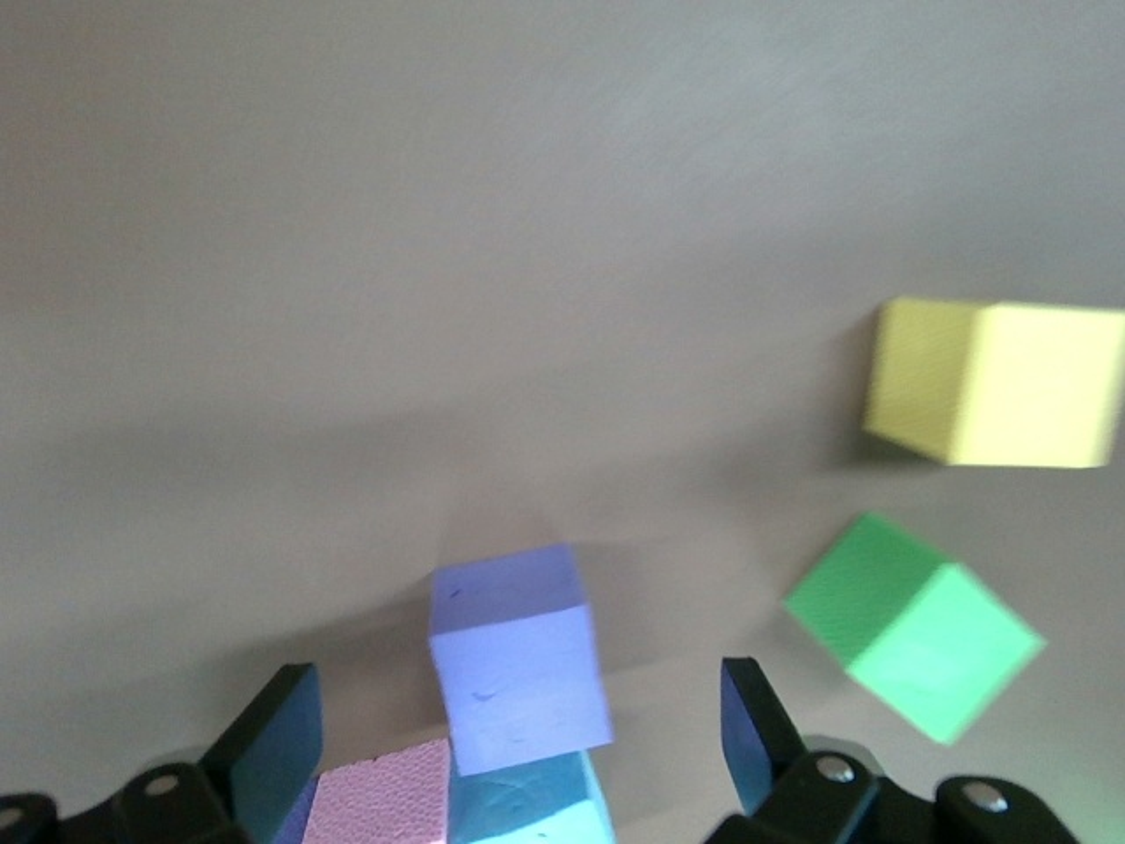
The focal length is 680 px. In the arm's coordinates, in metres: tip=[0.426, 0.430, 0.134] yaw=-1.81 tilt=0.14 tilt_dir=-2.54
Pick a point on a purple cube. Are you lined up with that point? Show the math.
Purple cube: pixel (521, 660)
Going straight down, the gripper lands at: (505, 498)
Error right in the image ≈ 0.002 m
Error up in the image ≈ -0.039 m
Image right, in the arm's axes = (cos(yaw), sin(yaw)) = (cos(-1.81), sin(-1.81)) = (-0.237, -0.972)
Image up, in the arm's axes = (-sin(yaw), cos(yaw)) = (0.972, -0.237)
Move = error right × image right + error up × image up = 0.002 × (-0.237, -0.972) + (-0.039) × (0.972, -0.237) = (-0.038, 0.007) m
New position = tip + move = (0.426, 0.430) + (-0.038, 0.007) = (0.388, 0.437) m
Length of the move = √((-0.038)² + 0.007²) = 0.039 m
Lined up (within 0.02 m)? 0.039 ≥ 0.02, so no
